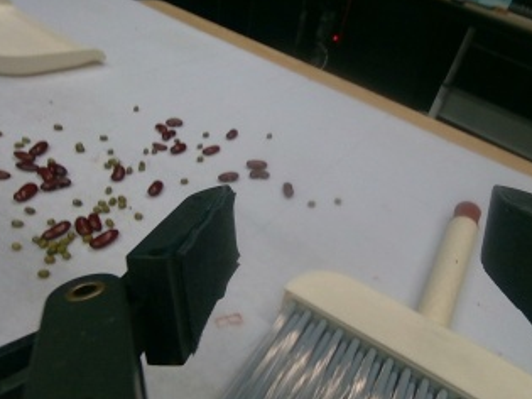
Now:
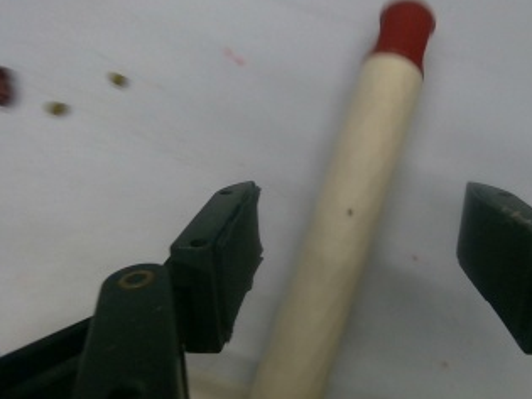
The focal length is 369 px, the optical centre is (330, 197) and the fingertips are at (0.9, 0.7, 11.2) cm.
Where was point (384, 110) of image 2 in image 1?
[464, 235]
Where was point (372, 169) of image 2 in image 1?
[461, 253]
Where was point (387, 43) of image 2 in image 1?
[462, 213]
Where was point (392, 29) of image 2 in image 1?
[464, 209]
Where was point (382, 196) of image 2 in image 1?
[466, 262]
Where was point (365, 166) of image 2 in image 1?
[457, 250]
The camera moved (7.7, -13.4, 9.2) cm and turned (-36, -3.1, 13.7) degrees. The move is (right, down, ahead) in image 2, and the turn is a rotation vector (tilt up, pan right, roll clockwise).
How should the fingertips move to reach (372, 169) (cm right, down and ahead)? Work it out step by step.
Same point in image 1: (461, 253)
Lens distortion: small
With the camera's turn undone = (461, 253) rotated by (36, 3.1, -13.7) degrees = (485, -38)
Parallax in y = -38 - 169 = -207 px
Pixels from centre = -38 - 197 = -235 px
Depth = (focal length × move down - pixels from centre × move ahead) / parallax = (369 × (-13.4) - (-235) × 9.2) / (-207) = (-4944.6 - (-2162)) / (-207) = -2782.6 / (-207) = 13.4 cm
Right of the camera = (x - centre x) × depth / focal length = (372 - 330) × 13.4 / 369 = 1.5 cm
Down from the camera = (y - centre y) × depth / focal length = (169 - 197) × 13.4 / 369 = -1.0 cm
Offset = (right, down, depth) - fingertips = (1.5, -1.0, 13.4) - (0.9, 0.7, 11.2) = (0.6, -1.7, 2.2) cm
If I closed now, would that point be between the fingertips? no
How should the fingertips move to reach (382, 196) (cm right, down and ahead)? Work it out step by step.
Same point in image 1: (466, 262)
Lens distortion: small
With the camera's turn undone = (466, 262) rotated by (36, 3.1, -13.7) degrees = (491, -27)
Parallax in y = -27 - 196 = -223 px
Pixels from centre = -27 - 197 = -224 px
Depth = (focal length × move down - pixels from centre × move ahead) / parallax = (369 × (-13.4) - (-224) × 9.2) / (-223) = (-4944.6 - (-2060.8)) / (-223) = -2883.8 / (-223) = 12.9 cm
Right of the camera = (x - centre x) × depth / focal length = (382 - 330) × 12.9 / 369 = 1.8 cm
Down from the camera = (y - centre y) × depth / focal length = (196 - 197) × 12.9 / 369 = 0.0 cm
Offset = (right, down, depth) - fingertips = (1.8, 0.0, 12.9) - (0.9, 0.7, 11.2) = (0.9, -0.7, 1.7) cm
If I closed now, would that point be between the fingertips? no
